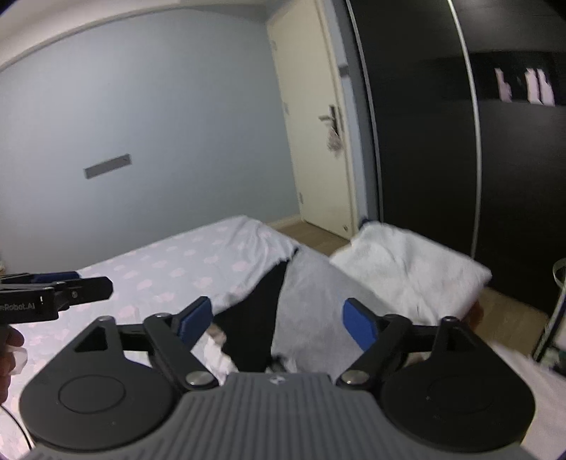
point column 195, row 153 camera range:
188.9 centimetres
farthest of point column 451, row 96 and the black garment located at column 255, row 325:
Point column 451, row 96
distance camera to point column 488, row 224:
105.4 centimetres
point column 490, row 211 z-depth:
102.6 centimetres
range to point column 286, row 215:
237.2 centimetres
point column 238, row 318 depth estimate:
34.9 centimetres
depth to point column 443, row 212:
130.8 centimetres
